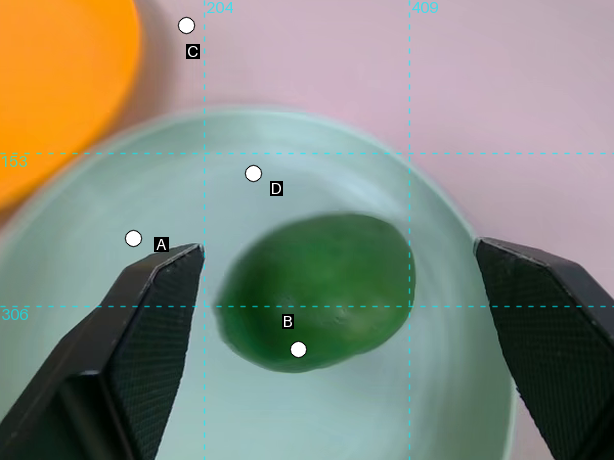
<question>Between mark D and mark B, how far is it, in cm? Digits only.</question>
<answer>9.4</answer>
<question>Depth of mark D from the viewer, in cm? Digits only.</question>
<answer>19.0</answer>
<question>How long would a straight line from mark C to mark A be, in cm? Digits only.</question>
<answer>13.4</answer>
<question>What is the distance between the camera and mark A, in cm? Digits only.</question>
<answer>16.8</answer>
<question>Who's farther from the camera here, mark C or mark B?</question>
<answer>mark C</answer>
